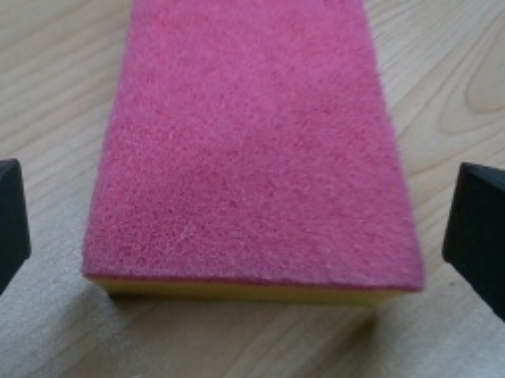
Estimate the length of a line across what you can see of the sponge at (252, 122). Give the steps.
Real span ~ 6.9 cm
Endpoints: (112, 117), (391, 127)
Span in the image = sqrt((391 - 112)**2 + (127 - 117)**2) = 279 px
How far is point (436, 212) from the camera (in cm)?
12.2
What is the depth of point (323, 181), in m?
0.10
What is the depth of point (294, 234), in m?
0.09
